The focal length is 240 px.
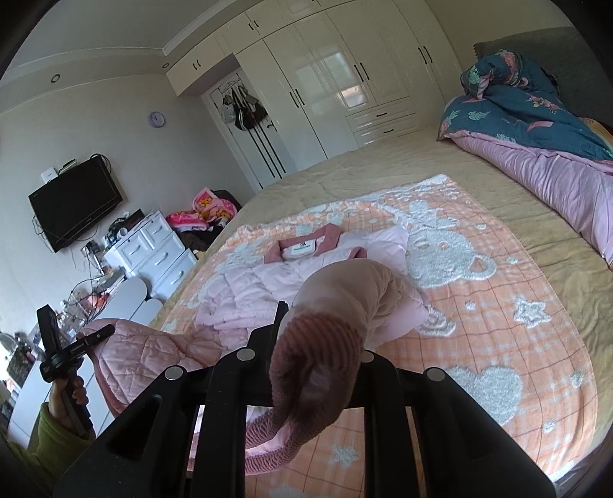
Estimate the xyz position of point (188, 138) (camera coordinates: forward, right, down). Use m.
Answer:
(2.524, -1.512, -1.463)

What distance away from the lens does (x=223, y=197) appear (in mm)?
2457

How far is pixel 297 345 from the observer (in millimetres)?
69

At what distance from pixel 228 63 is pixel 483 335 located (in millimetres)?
3460

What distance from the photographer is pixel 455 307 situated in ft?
1.019

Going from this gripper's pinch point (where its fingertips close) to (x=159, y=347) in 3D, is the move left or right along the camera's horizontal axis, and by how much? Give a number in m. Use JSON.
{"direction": "left", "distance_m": 0.223}

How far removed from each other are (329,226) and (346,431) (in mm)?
520

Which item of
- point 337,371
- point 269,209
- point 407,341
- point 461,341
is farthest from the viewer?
point 269,209

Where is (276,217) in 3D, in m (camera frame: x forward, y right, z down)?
(1.093, -0.136, -0.162)

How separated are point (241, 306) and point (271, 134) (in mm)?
3133

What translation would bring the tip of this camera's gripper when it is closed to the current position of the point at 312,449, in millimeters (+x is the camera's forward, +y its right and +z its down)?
(103, 9, 229)

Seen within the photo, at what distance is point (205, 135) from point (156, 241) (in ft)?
6.797

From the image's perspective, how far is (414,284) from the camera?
403mm

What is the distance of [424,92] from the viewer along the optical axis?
190.0cm

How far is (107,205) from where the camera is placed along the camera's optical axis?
1.361 metres

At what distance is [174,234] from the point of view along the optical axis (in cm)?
173.0

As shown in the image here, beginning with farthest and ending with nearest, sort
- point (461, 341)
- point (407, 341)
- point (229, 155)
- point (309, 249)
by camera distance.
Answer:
point (229, 155) > point (309, 249) > point (407, 341) > point (461, 341)

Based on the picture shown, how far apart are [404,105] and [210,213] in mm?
2426

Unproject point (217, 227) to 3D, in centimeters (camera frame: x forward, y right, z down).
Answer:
(204.3, -80.5, -22.0)

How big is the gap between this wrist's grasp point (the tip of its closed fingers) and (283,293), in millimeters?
330

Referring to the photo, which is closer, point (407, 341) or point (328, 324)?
point (328, 324)

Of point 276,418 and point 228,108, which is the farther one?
point 228,108

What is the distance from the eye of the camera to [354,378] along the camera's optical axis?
0.068 meters

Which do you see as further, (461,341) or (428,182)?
(428,182)

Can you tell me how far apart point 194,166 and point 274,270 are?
2656 millimetres

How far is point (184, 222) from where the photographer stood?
1.867 m

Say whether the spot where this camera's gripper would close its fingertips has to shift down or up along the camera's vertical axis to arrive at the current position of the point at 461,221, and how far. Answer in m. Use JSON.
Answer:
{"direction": "up", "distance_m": 0.107}
